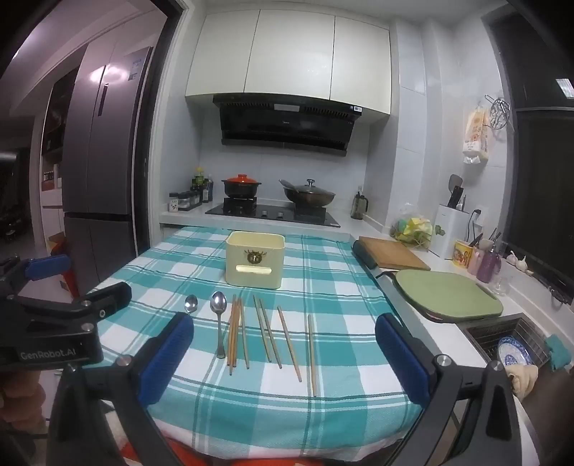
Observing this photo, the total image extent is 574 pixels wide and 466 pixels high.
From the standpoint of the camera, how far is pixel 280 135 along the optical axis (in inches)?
52.19

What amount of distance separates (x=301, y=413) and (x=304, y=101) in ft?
4.390

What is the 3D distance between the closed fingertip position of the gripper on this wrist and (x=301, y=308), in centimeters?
43.3

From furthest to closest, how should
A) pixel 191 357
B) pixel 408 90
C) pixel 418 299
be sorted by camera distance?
pixel 408 90 → pixel 418 299 → pixel 191 357

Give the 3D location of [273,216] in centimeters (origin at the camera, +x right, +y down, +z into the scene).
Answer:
(-5.2, -17.3, 121.5)

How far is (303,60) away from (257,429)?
1539 mm

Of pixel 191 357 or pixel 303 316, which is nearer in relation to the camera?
pixel 191 357

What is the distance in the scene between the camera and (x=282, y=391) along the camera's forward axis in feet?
0.984

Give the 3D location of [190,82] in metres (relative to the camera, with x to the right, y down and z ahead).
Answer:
(-0.568, -1.017, 0.982)

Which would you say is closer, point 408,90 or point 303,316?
point 303,316

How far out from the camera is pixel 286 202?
1603 mm

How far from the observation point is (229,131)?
1315 millimetres

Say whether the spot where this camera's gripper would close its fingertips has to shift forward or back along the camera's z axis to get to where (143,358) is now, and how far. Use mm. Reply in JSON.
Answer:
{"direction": "back", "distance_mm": 63}

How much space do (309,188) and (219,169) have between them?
740mm

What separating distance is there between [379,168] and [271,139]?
741mm

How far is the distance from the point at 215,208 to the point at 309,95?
0.869 m

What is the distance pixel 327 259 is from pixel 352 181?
927 millimetres

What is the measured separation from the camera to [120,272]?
0.560 m

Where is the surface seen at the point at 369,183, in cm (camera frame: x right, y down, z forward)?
(60.5, -45.2, 142.2)

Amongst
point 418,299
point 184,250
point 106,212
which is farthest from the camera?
point 106,212

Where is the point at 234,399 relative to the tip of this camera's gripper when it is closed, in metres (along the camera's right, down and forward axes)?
(-0.076, 0.194, 0.144)

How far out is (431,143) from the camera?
905mm

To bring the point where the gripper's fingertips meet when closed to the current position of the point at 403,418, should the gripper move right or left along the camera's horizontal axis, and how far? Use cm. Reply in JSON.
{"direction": "right", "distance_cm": 19.8}

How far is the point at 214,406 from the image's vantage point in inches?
10.15

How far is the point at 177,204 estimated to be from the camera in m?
1.119

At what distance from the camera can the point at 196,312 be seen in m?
0.470
